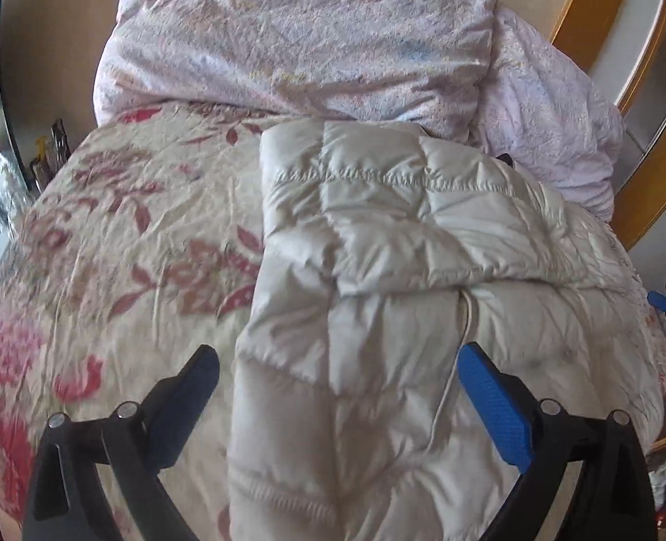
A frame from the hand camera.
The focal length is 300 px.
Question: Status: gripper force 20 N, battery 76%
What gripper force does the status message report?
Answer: 20 N

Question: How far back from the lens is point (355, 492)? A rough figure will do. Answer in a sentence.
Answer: Its depth is about 112 mm.

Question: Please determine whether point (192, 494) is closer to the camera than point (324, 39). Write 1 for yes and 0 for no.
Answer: 1

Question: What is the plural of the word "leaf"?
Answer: Leaves

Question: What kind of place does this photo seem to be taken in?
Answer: It looks like an indoor room with a bed, such as a bedroom.

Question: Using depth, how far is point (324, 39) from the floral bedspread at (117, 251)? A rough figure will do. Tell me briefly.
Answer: About 371 mm.

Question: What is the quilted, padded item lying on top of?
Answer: A floral sheet

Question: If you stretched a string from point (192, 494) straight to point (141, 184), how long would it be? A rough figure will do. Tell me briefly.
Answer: 260 mm or so.

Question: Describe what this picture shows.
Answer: A cream quilted garment lies folded on a bed with a flowery cover, with pale patterned bedding behind it and two gripper fingers with blue pads in front.

